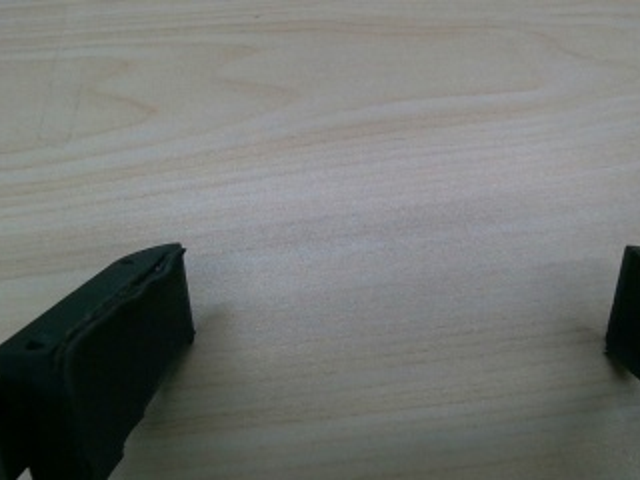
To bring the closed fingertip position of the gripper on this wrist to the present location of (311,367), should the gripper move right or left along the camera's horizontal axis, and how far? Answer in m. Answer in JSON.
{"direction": "left", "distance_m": 0.022}

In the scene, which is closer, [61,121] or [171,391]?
[171,391]

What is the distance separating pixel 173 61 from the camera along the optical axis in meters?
0.14

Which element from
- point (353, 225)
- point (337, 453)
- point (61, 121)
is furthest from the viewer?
point (61, 121)

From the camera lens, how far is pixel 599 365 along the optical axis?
0.298ft

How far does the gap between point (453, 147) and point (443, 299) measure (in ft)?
0.15

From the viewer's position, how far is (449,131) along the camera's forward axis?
122 mm

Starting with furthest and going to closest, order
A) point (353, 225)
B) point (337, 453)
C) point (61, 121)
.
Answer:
point (61, 121)
point (353, 225)
point (337, 453)

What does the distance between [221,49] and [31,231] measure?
0.08 m

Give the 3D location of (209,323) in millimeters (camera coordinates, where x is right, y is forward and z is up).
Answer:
(-25, 104, -19)

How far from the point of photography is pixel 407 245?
10.8cm

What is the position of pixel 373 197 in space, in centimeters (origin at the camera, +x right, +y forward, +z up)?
(1.4, 11.5, 1.1)

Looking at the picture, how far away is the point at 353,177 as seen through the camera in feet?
0.39

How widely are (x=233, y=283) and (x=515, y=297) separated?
6.8cm

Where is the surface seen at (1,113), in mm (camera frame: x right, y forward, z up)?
(-95, 139, 38)

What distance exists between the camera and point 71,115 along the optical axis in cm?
13.6

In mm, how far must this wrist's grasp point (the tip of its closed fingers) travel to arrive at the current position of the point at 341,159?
34

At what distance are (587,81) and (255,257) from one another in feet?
0.37

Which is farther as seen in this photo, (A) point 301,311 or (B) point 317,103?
(B) point 317,103

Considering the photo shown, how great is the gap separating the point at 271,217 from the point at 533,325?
6.9 centimetres

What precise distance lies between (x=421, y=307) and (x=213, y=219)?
0.189ft

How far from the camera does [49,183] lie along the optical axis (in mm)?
126

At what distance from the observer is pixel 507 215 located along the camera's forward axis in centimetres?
10.9

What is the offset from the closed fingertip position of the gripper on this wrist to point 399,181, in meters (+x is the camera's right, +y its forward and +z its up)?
(0.001, 0.004, 0.023)

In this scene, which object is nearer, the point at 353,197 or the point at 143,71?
the point at 353,197

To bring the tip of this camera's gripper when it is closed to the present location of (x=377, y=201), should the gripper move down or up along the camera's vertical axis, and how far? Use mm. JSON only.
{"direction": "up", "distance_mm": 18}

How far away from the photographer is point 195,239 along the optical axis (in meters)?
0.11
